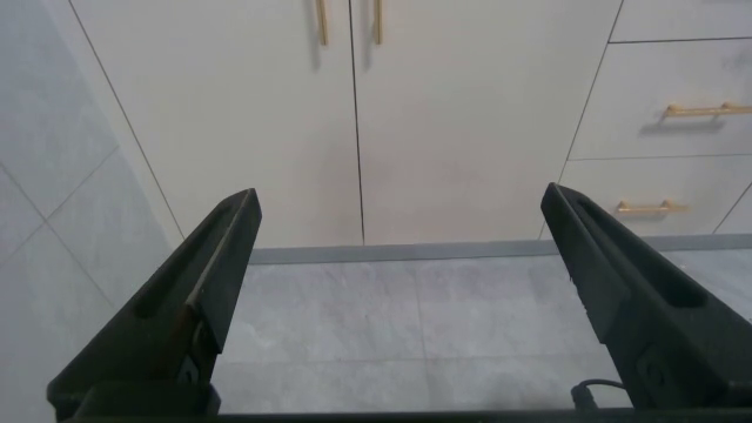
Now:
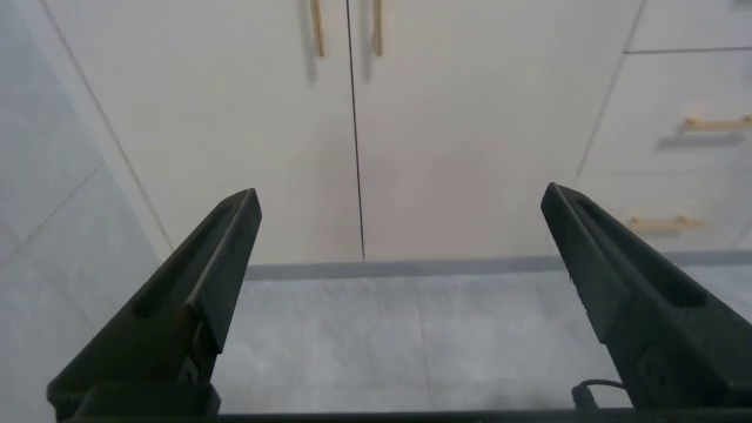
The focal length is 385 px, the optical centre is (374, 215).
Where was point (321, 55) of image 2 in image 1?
[324, 44]
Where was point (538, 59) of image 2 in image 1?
[527, 48]
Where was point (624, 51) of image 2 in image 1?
[608, 41]
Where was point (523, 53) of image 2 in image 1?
[513, 42]
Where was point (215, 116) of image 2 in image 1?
[224, 103]
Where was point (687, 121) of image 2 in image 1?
[669, 108]
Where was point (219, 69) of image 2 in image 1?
[228, 58]
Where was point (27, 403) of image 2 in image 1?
[52, 367]
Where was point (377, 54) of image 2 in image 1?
[377, 43]
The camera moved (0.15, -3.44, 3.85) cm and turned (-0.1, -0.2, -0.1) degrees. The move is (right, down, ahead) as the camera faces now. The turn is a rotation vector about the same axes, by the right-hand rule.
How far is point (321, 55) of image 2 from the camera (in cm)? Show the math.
In image 1: (324, 44)
Lens distortion: small
Without the rotation = (324, 44) rotated by (0.1, 0.2, 0.1) degrees = (326, 43)
Disparity in y = 43 - 55 = -12 px
Pixels from centre = 43 - 215 = -172 px
Depth = (focal length * move down - pixels from centre * move ahead) / disparity = (385 * (-3.44) - (-172) * 3.85) / (-12) = (-1324.4 - (-662.2)) / (-12) = -662.2 / (-12) = 55.2 cm
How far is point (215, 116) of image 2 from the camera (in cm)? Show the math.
In image 1: (224, 103)
Lens distortion: small
Without the rotation = (224, 103) rotated by (0.1, 0.2, 0.1) degrees = (226, 102)
Disparity in y = 102 - 116 = -14 px
Pixels from centre = 102 - 215 = -113 px
Depth = (focal length * move down - pixels from centre * move ahead) / disparity = (385 * (-3.44) - (-113) * 3.85) / (-14) = (-1324.4 - (-435.05)) / (-14) = -889.35 / (-14) = 63.5 cm
